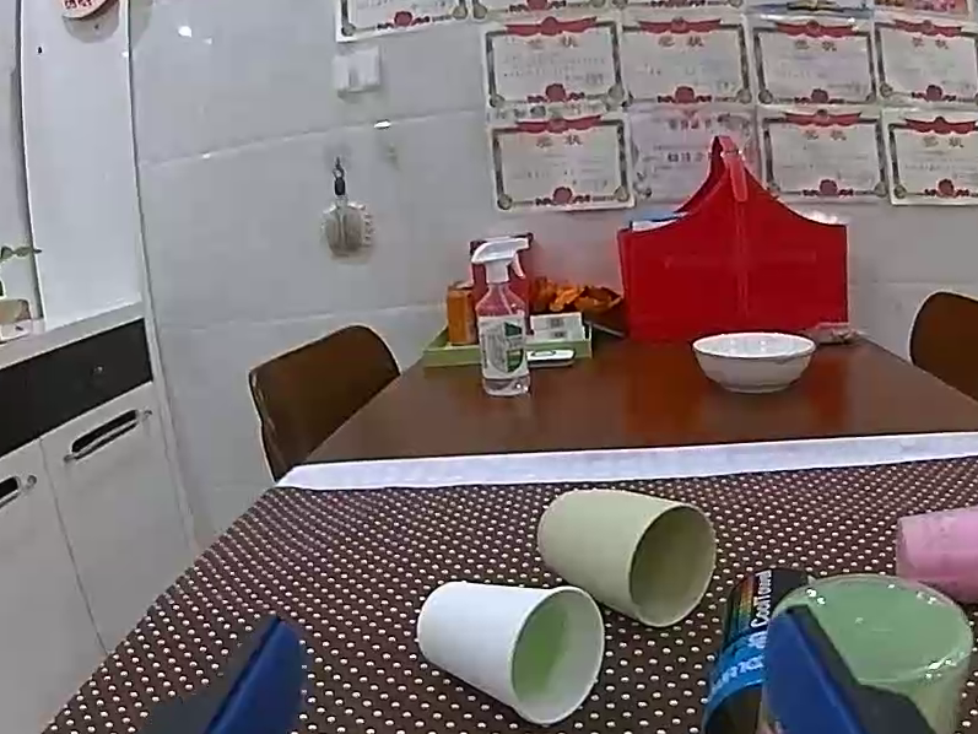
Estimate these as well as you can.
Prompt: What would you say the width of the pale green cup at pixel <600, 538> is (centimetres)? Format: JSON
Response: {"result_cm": 7.2}

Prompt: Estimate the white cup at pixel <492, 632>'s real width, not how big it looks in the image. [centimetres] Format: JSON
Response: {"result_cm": 6.1}

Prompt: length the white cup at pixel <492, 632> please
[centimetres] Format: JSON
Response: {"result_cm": 10.1}

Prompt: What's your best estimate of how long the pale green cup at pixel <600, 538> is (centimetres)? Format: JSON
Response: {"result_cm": 11.9}

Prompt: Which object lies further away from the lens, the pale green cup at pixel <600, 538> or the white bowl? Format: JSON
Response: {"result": "white bowl"}

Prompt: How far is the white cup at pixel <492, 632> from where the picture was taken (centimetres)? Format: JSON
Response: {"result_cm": 37.4}

